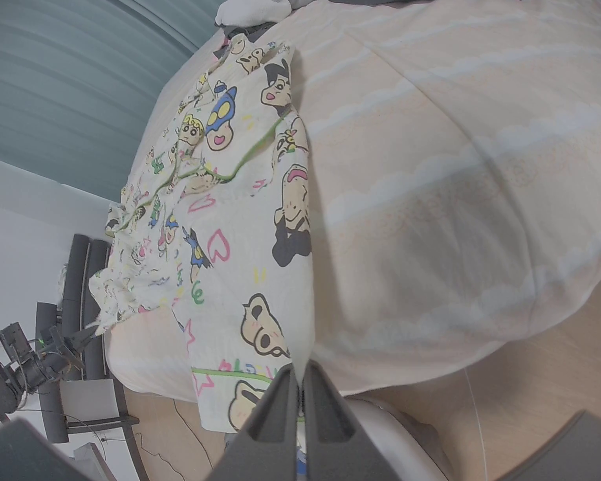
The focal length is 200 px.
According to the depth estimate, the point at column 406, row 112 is 11.8cm from the camera.
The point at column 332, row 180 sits 13.2cm from the camera.
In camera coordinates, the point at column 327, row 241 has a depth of 12.0cm.
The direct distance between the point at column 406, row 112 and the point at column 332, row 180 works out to 7.2cm.
